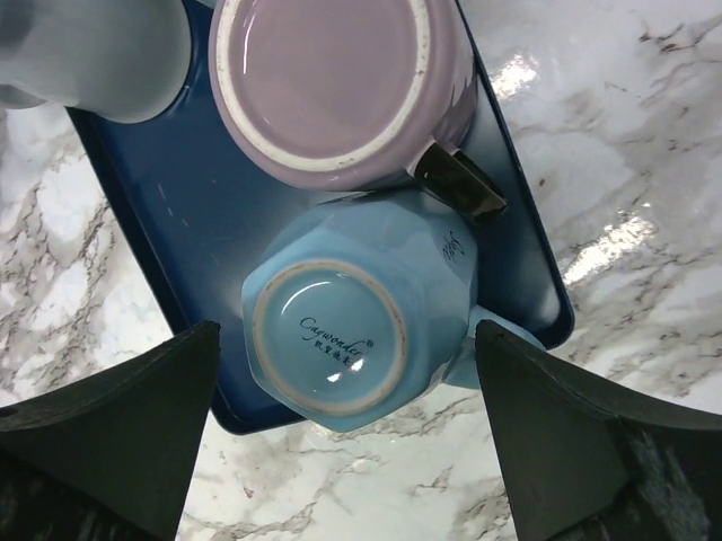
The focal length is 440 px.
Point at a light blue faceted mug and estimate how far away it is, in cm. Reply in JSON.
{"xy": [362, 315], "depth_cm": 12.3}
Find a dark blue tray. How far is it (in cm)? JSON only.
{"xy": [199, 211], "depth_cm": 25.6}
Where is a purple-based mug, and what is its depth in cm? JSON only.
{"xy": [342, 95], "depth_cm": 13.6}
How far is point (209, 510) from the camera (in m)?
0.31
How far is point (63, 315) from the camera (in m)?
0.31
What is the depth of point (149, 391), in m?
0.10
